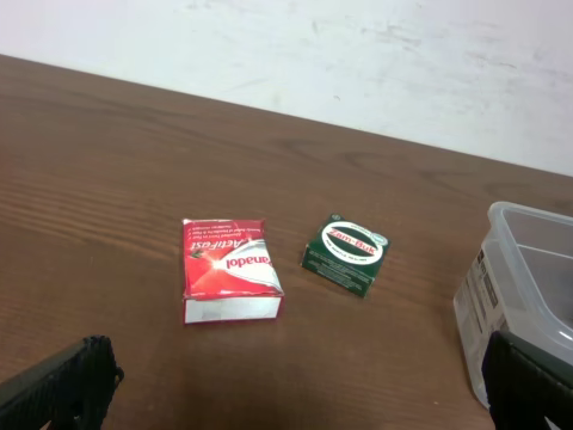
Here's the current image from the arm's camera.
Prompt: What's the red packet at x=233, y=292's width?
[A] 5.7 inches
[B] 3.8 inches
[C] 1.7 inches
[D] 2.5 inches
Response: [D]

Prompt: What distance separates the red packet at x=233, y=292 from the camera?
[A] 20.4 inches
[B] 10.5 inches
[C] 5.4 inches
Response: [B]

